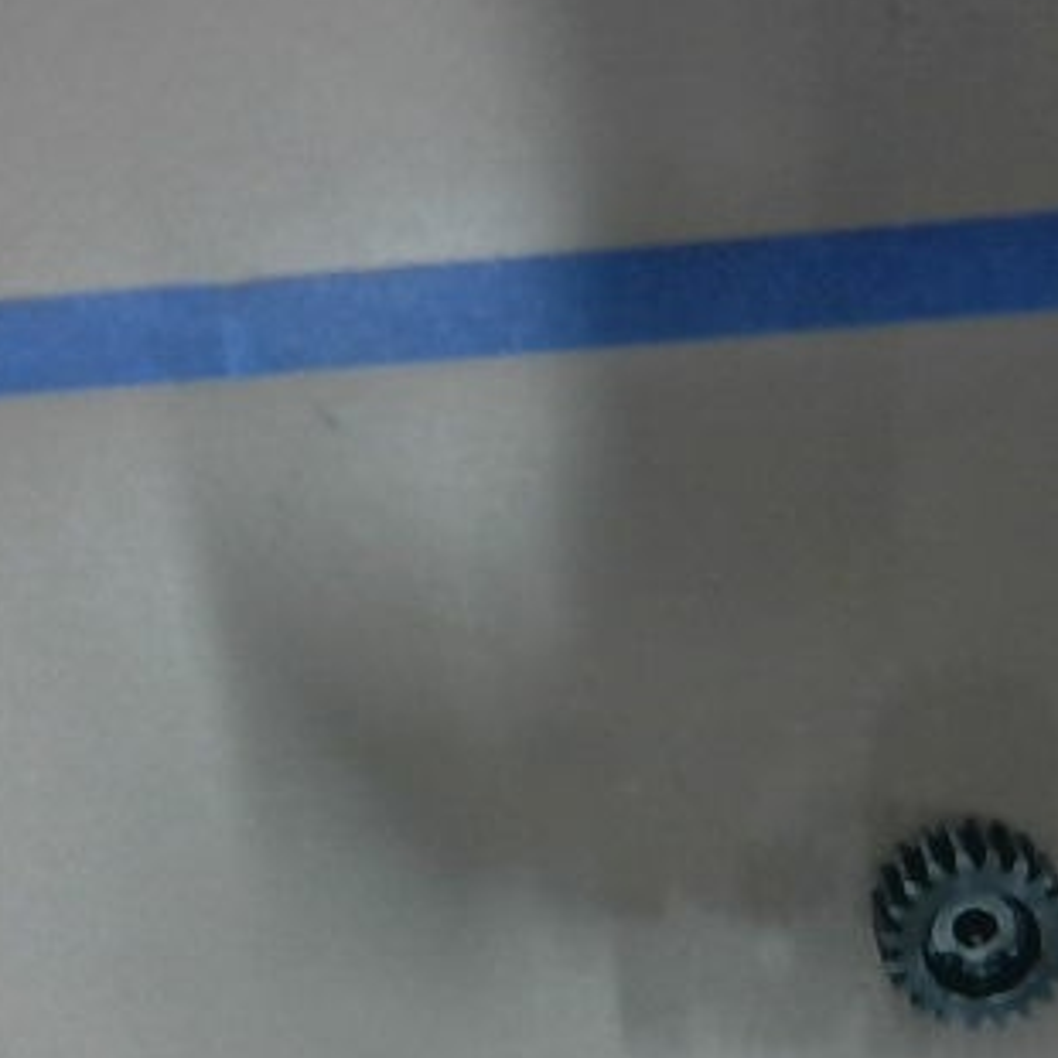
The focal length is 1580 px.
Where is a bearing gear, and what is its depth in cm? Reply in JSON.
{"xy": [977, 936], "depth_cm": 17.8}
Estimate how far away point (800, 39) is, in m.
0.158
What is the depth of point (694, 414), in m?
0.168
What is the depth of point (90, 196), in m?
0.162
